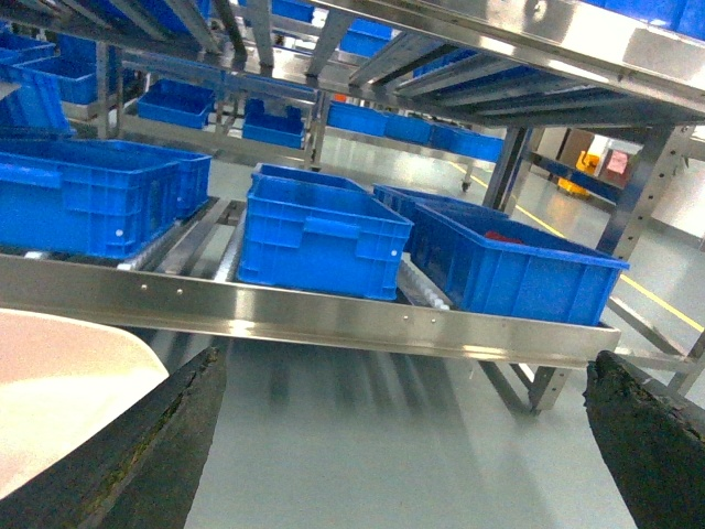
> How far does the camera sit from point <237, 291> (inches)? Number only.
30.9
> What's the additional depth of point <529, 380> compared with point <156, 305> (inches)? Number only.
22.1
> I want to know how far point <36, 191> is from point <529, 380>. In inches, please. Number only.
51.4
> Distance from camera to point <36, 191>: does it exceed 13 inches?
yes
